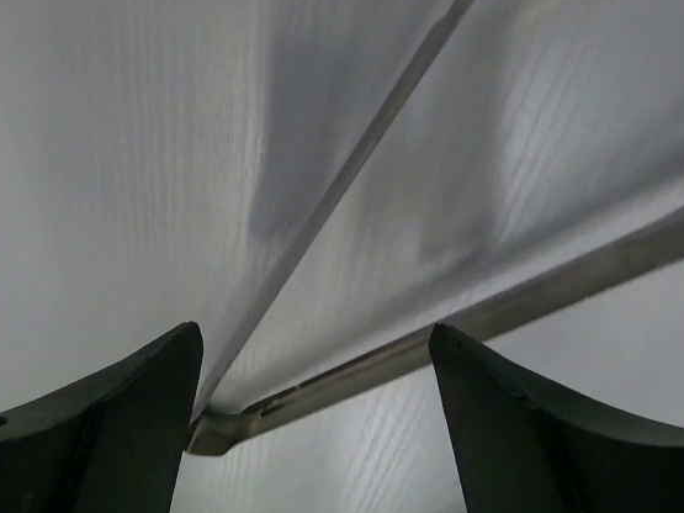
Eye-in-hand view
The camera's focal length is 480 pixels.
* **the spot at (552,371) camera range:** 18.6cm
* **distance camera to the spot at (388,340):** 18.8cm
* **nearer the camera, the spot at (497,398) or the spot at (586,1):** the spot at (497,398)
